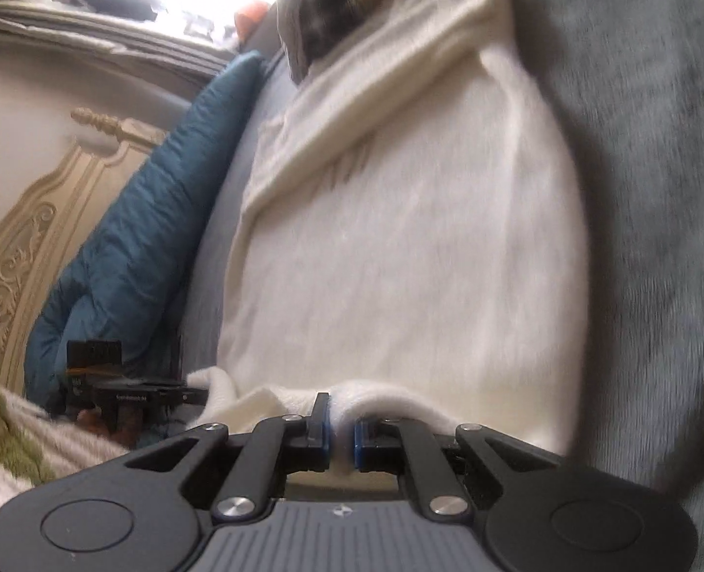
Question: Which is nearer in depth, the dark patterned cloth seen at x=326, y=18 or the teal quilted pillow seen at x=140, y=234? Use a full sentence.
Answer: In the depth comparison of the dark patterned cloth seen at x=326, y=18 and the teal quilted pillow seen at x=140, y=234, the closer one is the dark patterned cloth.

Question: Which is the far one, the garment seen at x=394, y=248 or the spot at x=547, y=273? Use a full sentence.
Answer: Comparing the garment seen at x=394, y=248 with the spot at x=547, y=273, the object at greater depth is the garment seen at x=394, y=248.

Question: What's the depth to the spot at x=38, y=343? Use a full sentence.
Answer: Relative to the camera, the spot at x=38, y=343 sits at a depth of 82.2 centimeters.

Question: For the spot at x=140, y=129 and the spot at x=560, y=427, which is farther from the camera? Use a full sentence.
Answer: As for the spot at x=140, y=129 and the spot at x=560, y=427, the farther away is the spot at x=140, y=129.

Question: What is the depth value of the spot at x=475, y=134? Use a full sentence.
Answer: Judging by eye, the spot at x=475, y=134 is 18.7 centimeters from the camera.

